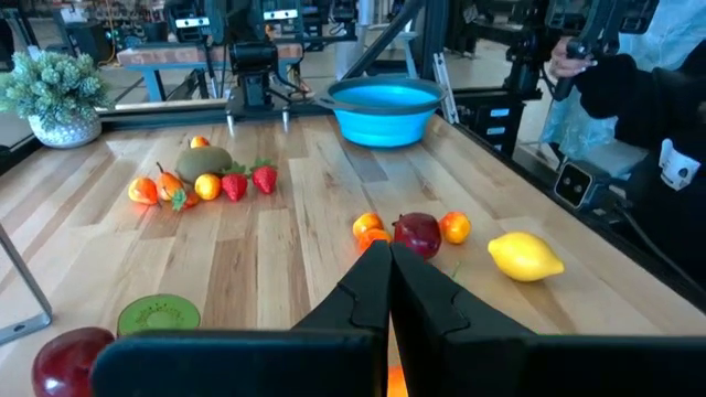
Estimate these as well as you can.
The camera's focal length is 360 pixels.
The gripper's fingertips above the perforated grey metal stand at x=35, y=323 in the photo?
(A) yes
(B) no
(A) yes
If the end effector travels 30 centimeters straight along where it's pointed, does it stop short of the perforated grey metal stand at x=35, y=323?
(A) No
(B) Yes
(A) No
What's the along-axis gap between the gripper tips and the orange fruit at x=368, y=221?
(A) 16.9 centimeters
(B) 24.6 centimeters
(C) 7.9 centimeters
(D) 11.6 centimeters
(B) 24.6 centimeters
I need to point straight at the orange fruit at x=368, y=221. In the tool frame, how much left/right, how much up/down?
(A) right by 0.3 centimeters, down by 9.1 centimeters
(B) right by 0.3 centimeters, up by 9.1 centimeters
(A) right by 0.3 centimeters, down by 9.1 centimeters
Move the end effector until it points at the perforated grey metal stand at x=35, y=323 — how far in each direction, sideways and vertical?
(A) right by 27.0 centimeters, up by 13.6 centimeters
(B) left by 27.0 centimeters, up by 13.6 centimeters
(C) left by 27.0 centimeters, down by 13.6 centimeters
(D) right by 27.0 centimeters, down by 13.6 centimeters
(C) left by 27.0 centimeters, down by 13.6 centimeters
